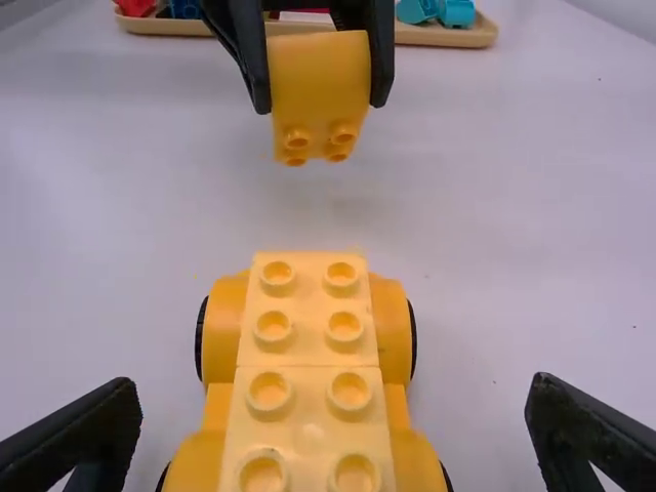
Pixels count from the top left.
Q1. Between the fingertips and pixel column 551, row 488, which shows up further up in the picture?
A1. the fingertips

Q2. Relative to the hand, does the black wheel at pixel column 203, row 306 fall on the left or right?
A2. left

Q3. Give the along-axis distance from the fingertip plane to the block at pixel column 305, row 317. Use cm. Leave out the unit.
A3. 1.0

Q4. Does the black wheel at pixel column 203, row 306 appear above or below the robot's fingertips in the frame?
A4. above

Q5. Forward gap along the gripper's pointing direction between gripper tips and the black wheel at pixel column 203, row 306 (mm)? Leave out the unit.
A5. 24

